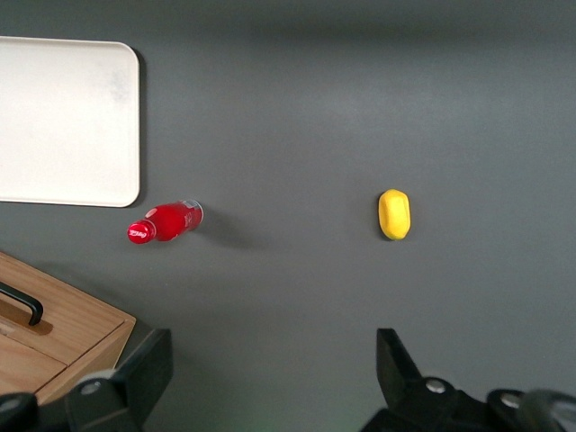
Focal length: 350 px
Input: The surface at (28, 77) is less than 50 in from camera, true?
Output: yes
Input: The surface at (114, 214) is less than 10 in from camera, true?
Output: no
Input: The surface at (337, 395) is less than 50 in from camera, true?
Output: yes
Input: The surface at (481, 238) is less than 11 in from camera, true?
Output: no
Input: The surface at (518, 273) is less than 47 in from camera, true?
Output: yes
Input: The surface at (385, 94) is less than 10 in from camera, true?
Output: no
